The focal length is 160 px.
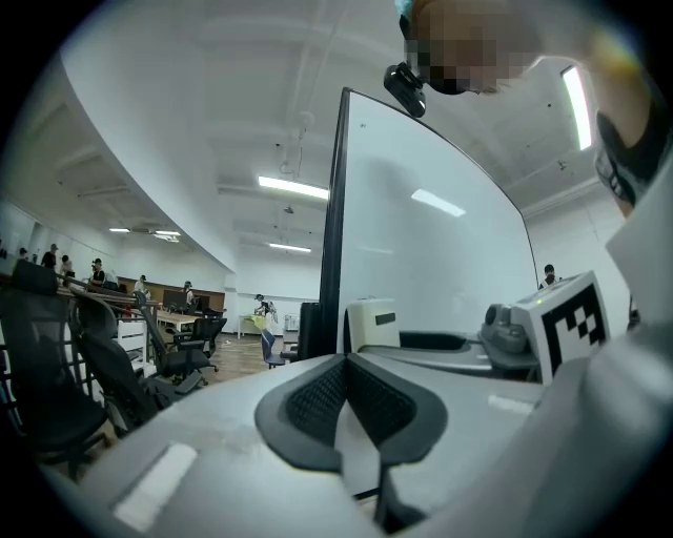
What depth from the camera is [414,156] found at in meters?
0.358

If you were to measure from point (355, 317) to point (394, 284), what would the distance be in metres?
0.150

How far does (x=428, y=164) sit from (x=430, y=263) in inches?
12.11

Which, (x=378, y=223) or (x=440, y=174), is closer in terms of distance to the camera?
(x=378, y=223)

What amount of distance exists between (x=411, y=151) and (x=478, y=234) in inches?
12.72

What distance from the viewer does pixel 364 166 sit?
28.5 centimetres

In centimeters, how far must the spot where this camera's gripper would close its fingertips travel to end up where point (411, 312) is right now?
20.0

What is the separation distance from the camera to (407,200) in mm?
308

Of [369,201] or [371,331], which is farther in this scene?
[369,201]

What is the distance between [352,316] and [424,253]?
9.40 inches

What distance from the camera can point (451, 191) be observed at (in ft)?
1.256

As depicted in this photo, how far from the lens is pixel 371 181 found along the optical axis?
28.4 centimetres

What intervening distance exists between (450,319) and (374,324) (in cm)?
27.3

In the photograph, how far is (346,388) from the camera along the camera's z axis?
0.095 metres

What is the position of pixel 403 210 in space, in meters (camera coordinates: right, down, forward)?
(0.131, -0.121, 0.298)

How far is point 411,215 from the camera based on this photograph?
303 mm

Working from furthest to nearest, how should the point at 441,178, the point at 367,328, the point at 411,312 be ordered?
the point at 441,178 > the point at 411,312 > the point at 367,328

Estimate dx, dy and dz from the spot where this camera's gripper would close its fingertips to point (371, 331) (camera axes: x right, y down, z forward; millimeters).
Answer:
(22, 2, 26)

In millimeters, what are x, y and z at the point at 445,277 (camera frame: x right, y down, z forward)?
(234, 18, 309)

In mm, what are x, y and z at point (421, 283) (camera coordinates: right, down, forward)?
(158, 26, 283)

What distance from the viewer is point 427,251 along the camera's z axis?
0.302 metres

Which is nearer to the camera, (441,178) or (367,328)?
(367,328)

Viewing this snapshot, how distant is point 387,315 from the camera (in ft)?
0.485

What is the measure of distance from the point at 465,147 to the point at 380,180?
3486mm

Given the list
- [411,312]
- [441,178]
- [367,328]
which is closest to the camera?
[367,328]
